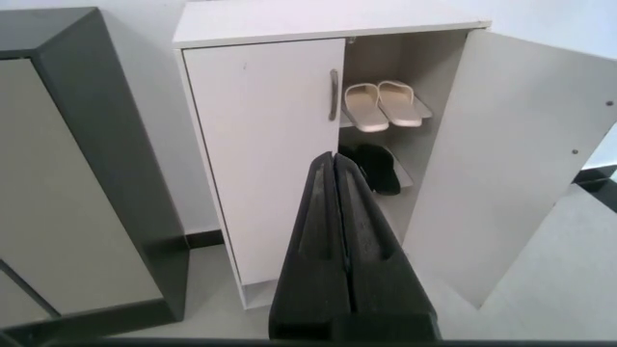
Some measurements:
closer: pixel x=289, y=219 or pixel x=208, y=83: Pixel x=208, y=83
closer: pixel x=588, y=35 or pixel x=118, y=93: Pixel x=118, y=93
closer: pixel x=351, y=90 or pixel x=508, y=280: Pixel x=351, y=90
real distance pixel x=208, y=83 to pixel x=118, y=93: 0.291 metres
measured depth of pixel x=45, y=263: 0.637 metres
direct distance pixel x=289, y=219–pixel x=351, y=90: 0.308 metres
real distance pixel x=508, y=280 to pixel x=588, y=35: 0.738 metres
